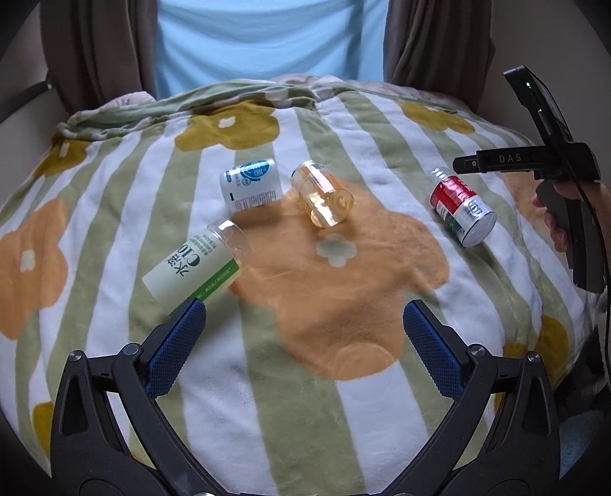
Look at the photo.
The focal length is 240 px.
Tell me how far it is between the blue cloth at (267, 38) and the bed at (382, 419). Tell me briefly.
Answer: Somewhere around 121.7 centimeters.
which is nearer, the blue cloth at (267, 38) or pixel (431, 109)
Tell me briefly.
Answer: The closer one is pixel (431, 109).
How far back from the lens is the blue-labelled cut bottle at (250, 184)? Tell me briefly.
Answer: Estimated at 28.8 centimeters.
I'd like the distance from the camera to the bed at (382, 419). Tell me briefly.
Answer: Somewhere near 15.2 centimeters.
Distance from camera: which is greater, pixel (313, 167) or pixel (446, 297)? Tell me briefly.
Answer: Pixel (313, 167) is further.
